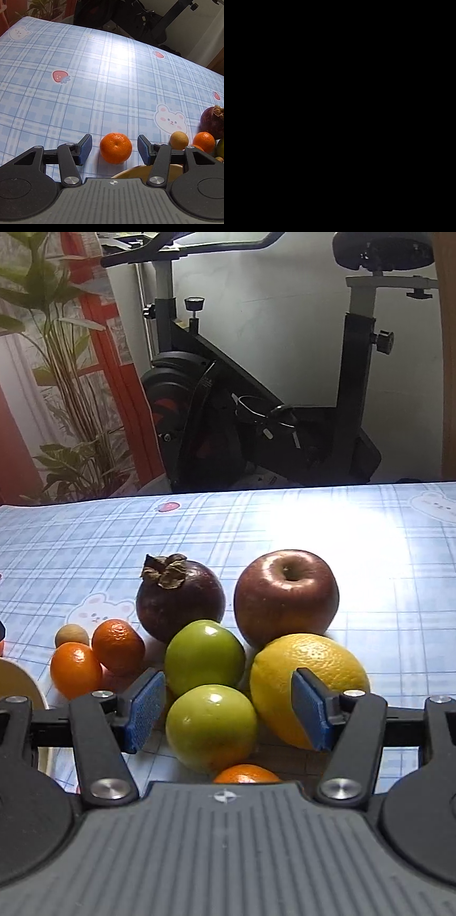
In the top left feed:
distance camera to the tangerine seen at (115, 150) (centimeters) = 14.3
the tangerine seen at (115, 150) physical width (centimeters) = 3.5
